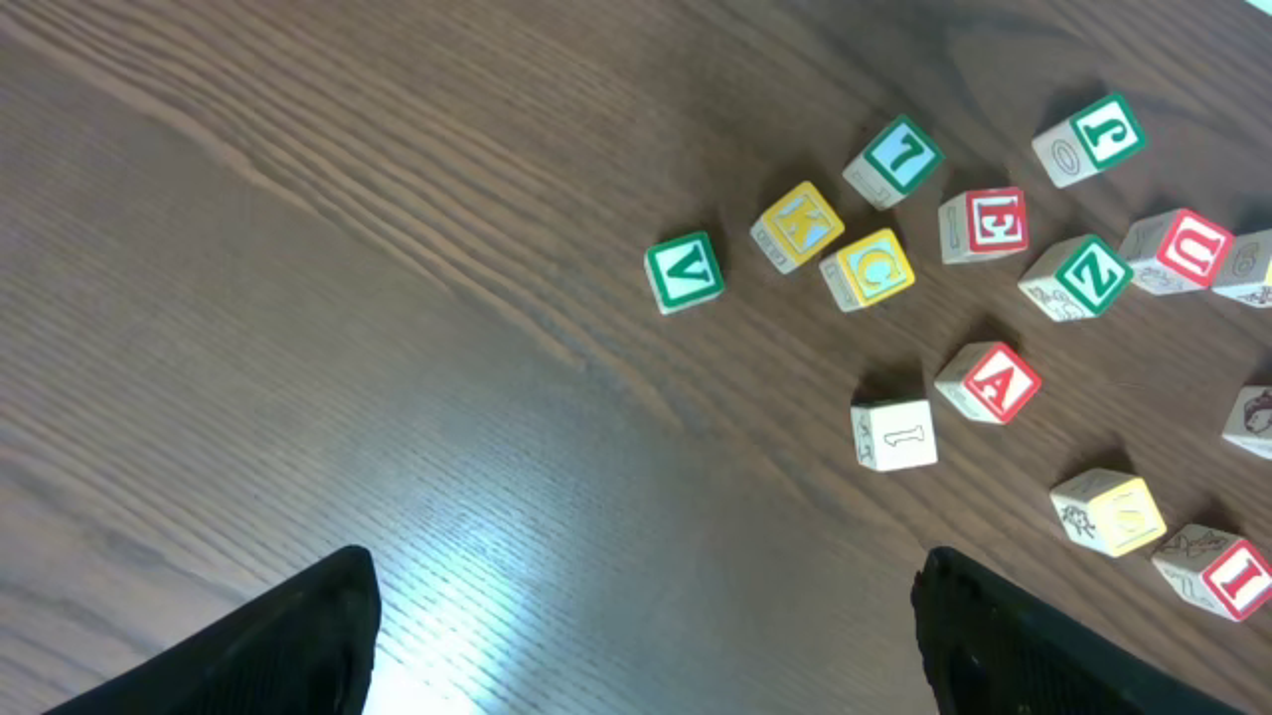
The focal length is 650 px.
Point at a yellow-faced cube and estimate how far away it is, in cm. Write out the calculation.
Location: (797, 227)
Edge pixels: (766, 251), (827, 204)
Size in the image = sqrt((827 - 766)**2 + (251 - 204)**2) = 77 px
Actual size ~ 3.6 cm
Distance = focal length * actual size / size in the image = 650 * 3.6 / 77 = 30.4 cm
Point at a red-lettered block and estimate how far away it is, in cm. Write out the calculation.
Location: (986, 380)
Edge pixels: (959, 354), (1018, 413)
Size in the image = sqrt((1018 - 959)**2 + (413 - 354)**2) = 83 px
Actual size ~ 3.8 cm
Distance = focal length * actual size / size in the image = 650 * 3.8 / 83 = 29.8 cm
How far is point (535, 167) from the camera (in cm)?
33.5
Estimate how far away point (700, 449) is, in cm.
33.2
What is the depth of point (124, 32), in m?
0.33
